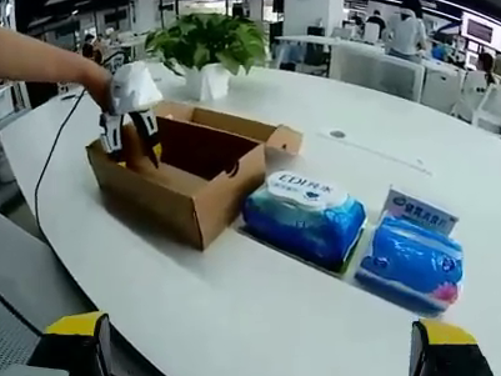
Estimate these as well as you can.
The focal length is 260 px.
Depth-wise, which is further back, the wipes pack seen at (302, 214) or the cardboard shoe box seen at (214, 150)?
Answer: The cardboard shoe box lies farther out.
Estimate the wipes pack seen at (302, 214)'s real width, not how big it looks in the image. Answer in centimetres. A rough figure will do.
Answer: 10 centimetres wide.
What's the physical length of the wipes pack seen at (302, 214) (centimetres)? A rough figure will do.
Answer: Maybe 14 centimetres.
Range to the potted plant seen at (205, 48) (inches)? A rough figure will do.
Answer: Approximately 25 inches.
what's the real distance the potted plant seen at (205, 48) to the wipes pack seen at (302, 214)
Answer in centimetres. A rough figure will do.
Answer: ~58 centimetres
